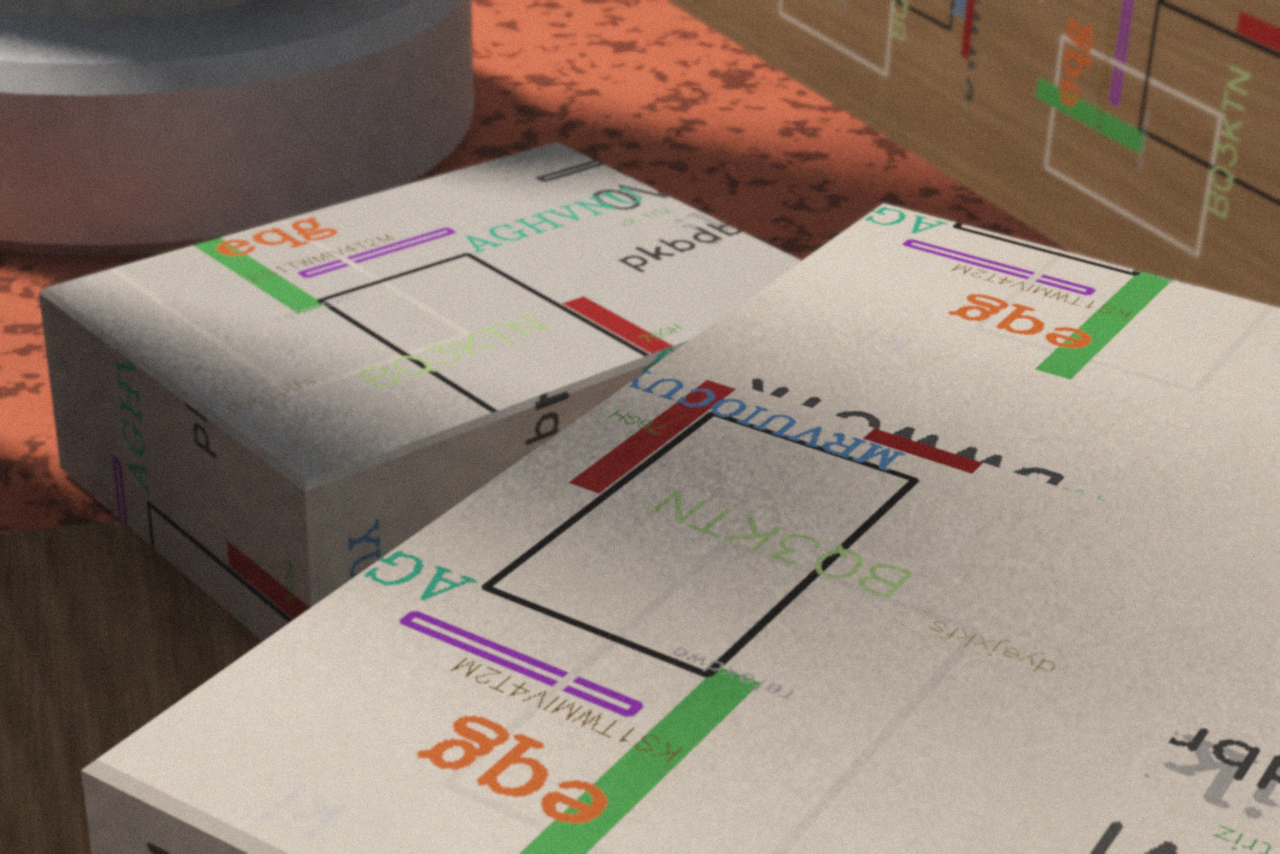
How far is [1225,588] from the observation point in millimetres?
170

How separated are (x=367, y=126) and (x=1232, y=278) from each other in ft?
1.208

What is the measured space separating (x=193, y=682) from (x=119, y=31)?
14.9 cm

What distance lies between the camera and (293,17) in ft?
1.241

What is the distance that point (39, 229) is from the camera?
0.365 meters

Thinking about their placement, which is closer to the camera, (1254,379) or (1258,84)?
(1254,379)

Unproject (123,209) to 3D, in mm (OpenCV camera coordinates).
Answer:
(-88, -37, 364)

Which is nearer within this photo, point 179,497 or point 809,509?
point 809,509

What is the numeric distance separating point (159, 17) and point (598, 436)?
217 mm

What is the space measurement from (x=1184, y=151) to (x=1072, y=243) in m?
0.069

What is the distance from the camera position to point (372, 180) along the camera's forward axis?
386 mm

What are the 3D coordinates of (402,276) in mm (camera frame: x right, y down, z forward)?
(-33, -21, 299)

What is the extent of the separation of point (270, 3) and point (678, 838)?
0.895ft

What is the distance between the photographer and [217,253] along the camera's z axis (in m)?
0.304

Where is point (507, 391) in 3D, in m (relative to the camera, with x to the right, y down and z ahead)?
(-0.017, -0.004, 0.271)

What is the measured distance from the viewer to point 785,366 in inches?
7.91

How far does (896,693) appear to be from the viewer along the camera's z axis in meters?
0.157

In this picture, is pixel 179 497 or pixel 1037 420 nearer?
pixel 1037 420

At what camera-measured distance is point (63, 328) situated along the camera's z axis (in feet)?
0.954

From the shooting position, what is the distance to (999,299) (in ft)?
0.705

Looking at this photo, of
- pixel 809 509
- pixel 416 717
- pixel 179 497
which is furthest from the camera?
pixel 179 497

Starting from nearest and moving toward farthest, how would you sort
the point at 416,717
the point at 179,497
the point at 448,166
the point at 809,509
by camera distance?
the point at 416,717 < the point at 809,509 < the point at 179,497 < the point at 448,166
